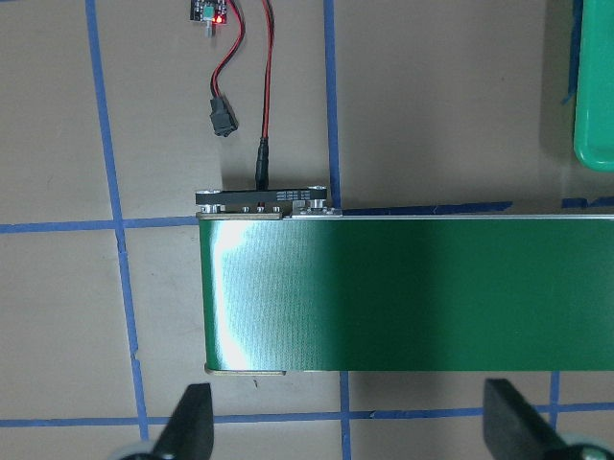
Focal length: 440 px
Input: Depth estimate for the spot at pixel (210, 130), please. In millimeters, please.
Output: 468 millimeters
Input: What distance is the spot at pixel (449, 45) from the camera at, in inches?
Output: 17.6 inches
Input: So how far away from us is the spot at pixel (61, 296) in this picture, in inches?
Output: 19.9 inches
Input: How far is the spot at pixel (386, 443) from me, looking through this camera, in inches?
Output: 20.8 inches
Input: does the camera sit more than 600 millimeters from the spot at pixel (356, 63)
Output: No
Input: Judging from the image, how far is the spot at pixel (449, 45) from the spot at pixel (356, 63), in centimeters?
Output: 9.5 centimeters
